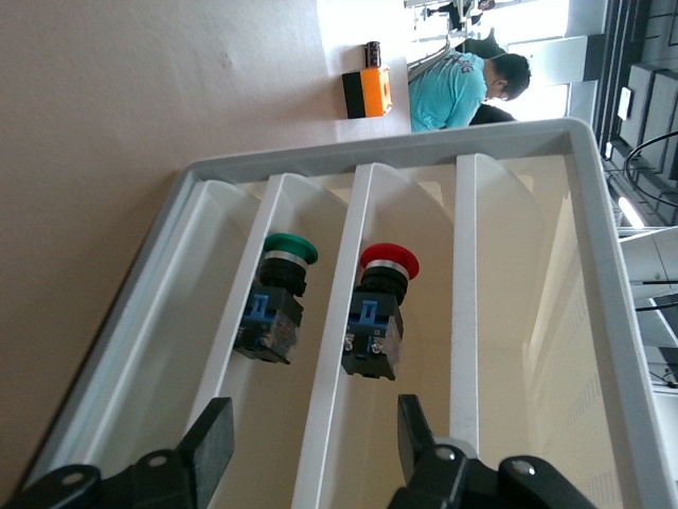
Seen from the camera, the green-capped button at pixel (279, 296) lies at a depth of 243 mm.
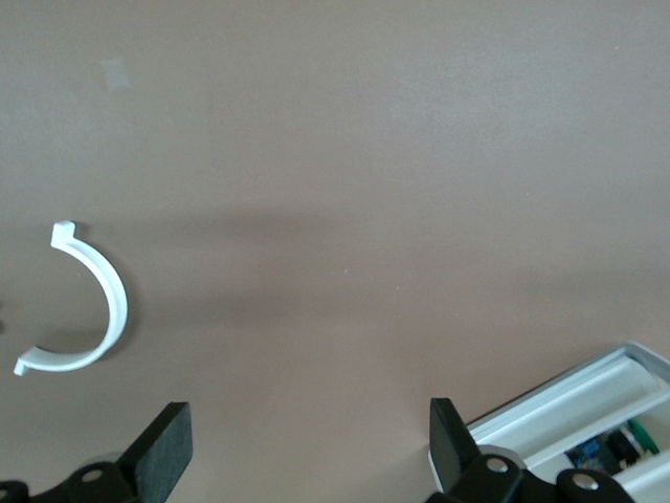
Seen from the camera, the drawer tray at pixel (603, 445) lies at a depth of 400 mm.
